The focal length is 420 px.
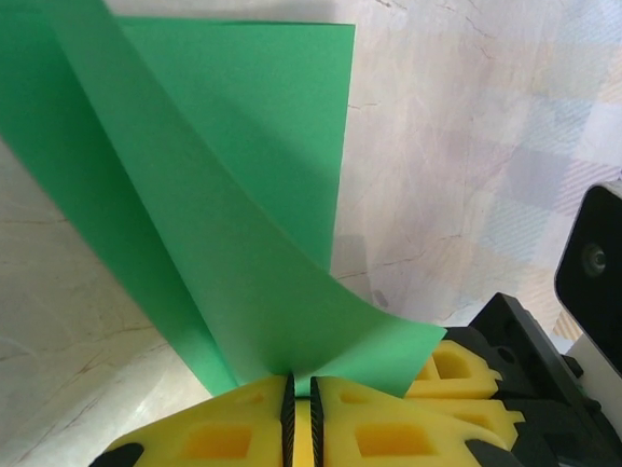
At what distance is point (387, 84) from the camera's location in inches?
4.88

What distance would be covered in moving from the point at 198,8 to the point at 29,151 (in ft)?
0.124

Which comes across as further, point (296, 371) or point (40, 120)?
point (296, 371)

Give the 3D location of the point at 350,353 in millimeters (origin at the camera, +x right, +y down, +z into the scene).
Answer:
(9, 28, 98)

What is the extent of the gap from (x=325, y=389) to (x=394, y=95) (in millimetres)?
89

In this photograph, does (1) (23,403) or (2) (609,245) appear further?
(2) (609,245)

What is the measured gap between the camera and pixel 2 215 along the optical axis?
0.063m

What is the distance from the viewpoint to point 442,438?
64 millimetres

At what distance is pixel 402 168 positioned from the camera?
14.6 cm

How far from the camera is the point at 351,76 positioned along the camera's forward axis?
0.365 feet

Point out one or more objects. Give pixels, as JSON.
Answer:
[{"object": "green sheet", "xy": [234, 183]}]

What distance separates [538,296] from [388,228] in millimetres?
343

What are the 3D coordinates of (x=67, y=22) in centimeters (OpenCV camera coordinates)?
(-3.3, -2.8, 5.5)

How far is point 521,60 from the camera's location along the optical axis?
19.2 centimetres

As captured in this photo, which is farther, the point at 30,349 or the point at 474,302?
the point at 474,302

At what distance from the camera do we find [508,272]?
30.3cm

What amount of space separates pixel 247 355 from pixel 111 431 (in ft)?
0.119

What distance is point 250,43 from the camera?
83mm
